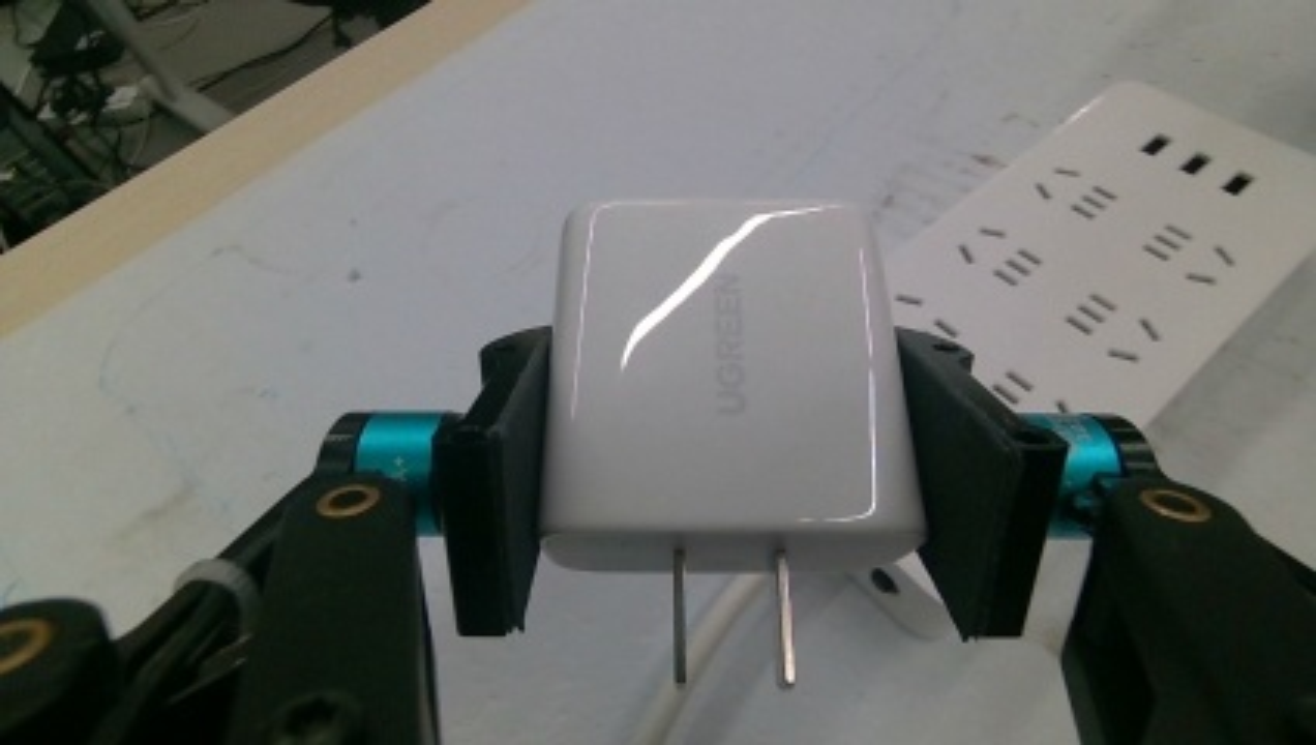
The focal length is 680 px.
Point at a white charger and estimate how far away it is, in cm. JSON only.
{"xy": [727, 451], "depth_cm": 8.9}
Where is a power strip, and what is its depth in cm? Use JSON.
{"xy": [1109, 259], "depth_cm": 21.1}
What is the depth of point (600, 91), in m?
0.331
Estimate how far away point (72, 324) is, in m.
0.273
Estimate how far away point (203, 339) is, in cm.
26.3
